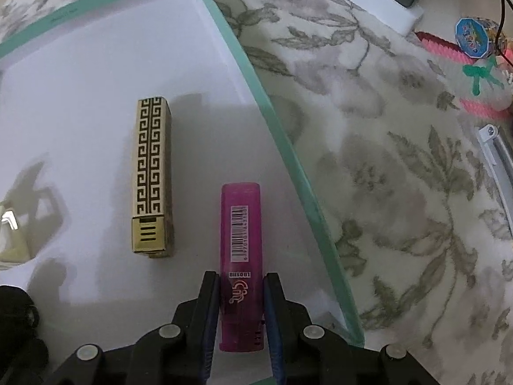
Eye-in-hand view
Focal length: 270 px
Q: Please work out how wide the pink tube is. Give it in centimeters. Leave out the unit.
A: 1.8
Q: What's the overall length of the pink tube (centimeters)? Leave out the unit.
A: 7.8
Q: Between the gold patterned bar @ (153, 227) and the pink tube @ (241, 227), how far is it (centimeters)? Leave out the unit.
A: 3.9
